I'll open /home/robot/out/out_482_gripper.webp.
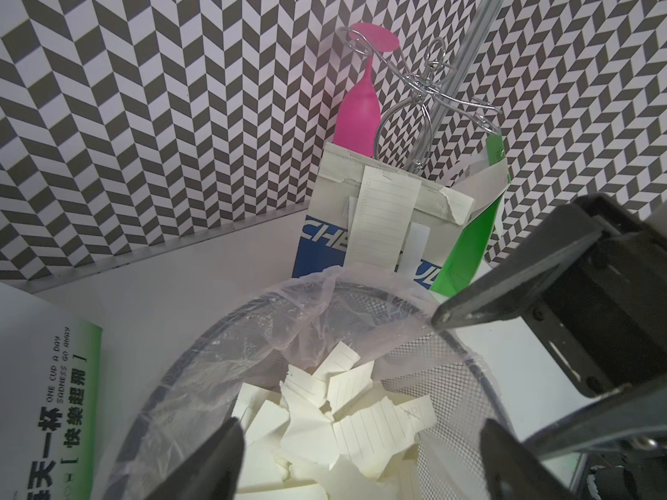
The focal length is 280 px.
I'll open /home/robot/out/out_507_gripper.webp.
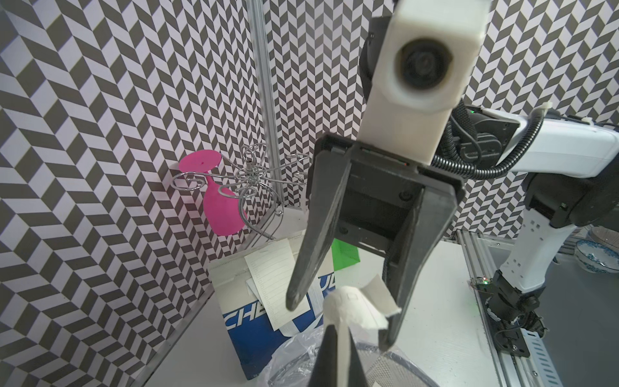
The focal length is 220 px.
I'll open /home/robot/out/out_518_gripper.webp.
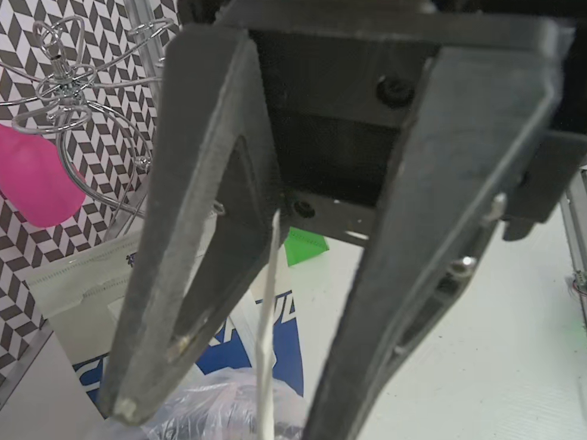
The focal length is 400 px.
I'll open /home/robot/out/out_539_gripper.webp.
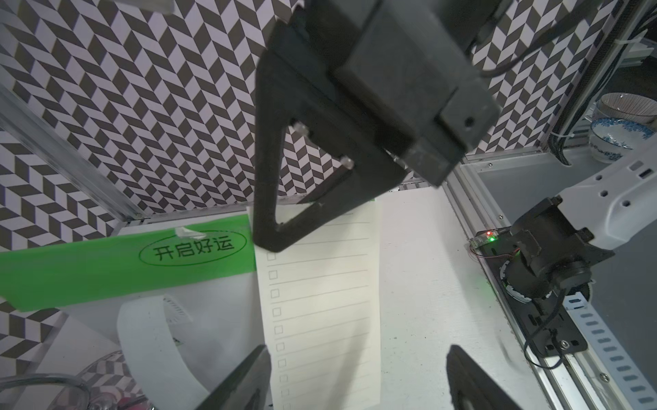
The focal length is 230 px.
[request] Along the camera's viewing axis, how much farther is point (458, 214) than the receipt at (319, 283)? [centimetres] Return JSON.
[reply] {"answer_cm": 30.6}
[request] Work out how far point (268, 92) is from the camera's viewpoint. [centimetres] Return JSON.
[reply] {"answer_cm": 7.7}
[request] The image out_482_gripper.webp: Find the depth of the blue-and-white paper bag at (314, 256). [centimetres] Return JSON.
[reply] {"answer_cm": 38.2}
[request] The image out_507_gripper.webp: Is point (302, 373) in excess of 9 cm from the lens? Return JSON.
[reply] {"answer": true}
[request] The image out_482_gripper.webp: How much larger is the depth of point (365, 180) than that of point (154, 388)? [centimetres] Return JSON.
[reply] {"answer_cm": 18.0}
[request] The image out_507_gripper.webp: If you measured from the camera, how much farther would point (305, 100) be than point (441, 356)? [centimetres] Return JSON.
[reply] {"answer_cm": 20.3}
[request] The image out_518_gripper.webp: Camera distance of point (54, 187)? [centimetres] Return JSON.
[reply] {"answer_cm": 42.5}
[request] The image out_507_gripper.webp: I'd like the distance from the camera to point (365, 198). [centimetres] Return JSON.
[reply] {"answer_cm": 15.4}
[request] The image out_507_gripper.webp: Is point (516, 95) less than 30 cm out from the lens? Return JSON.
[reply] {"answer": false}
